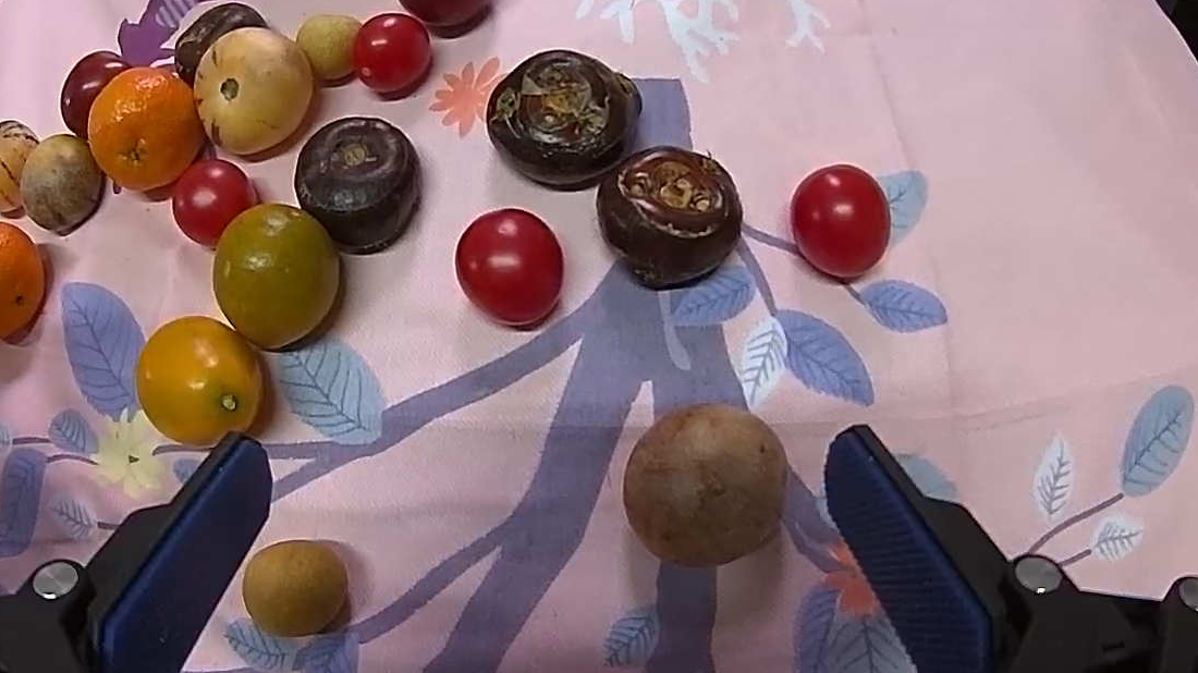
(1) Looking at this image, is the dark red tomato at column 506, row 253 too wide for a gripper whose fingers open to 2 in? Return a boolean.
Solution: false
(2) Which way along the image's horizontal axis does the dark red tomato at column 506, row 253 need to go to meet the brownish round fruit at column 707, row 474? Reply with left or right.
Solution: right
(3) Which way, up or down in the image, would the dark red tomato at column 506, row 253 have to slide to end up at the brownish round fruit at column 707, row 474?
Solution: down
